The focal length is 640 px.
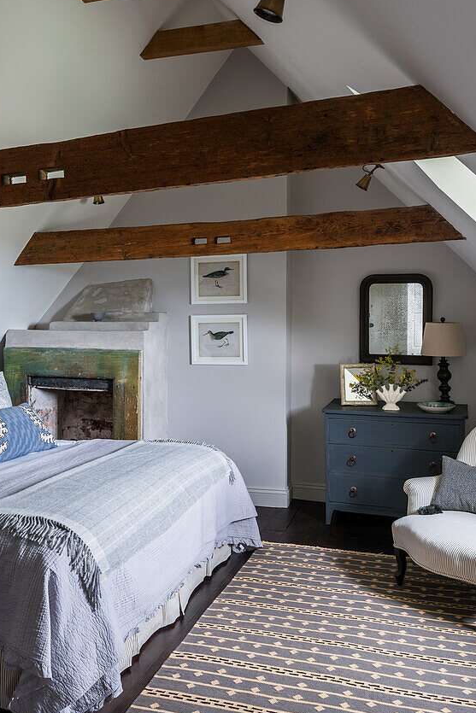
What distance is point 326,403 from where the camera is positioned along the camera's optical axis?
5020mm

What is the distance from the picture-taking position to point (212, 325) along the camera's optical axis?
16.7ft

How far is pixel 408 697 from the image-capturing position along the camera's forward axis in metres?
2.50

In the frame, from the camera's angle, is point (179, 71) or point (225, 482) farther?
point (179, 71)

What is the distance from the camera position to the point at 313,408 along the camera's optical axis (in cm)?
508

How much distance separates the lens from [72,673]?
2198mm

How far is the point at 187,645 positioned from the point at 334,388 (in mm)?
2553

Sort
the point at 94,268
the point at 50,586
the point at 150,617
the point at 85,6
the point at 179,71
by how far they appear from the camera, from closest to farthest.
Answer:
the point at 50,586 < the point at 150,617 < the point at 85,6 < the point at 179,71 < the point at 94,268

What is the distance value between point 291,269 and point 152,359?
4.28ft

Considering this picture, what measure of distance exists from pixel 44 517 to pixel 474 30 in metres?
2.12

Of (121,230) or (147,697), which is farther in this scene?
(121,230)

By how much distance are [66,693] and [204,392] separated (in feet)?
10.1

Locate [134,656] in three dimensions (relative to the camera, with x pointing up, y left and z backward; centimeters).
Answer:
(-128, 44, -279)

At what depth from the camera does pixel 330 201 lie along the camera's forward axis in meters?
4.93

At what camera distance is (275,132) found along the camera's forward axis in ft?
7.47

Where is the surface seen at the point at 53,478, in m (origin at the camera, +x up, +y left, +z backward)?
(-0.57, 0.86, -2.98)

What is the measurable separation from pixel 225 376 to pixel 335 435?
106 centimetres

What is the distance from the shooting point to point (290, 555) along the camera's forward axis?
3.94m

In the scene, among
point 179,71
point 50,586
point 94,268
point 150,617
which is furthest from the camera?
point 94,268

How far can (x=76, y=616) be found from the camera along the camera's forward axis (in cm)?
226

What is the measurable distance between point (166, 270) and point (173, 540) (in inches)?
107

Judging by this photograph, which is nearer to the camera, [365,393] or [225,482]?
[225,482]

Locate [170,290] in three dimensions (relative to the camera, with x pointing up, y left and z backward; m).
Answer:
(0.54, 0.55, -5.18)
